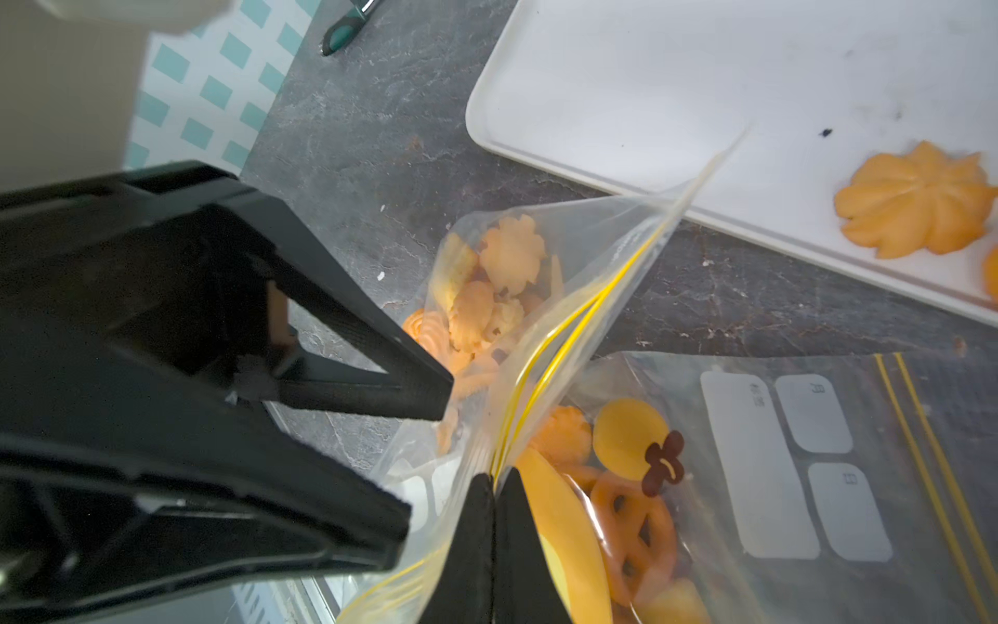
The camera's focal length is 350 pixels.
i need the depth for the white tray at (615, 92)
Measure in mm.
It's about 216mm away.

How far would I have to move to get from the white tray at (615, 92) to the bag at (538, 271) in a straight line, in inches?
Around 4.5in, point to point.

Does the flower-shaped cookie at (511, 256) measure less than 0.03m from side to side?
No.

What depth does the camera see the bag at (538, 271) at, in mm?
209mm or so.

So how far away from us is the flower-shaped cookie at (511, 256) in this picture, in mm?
Approximately 220mm.

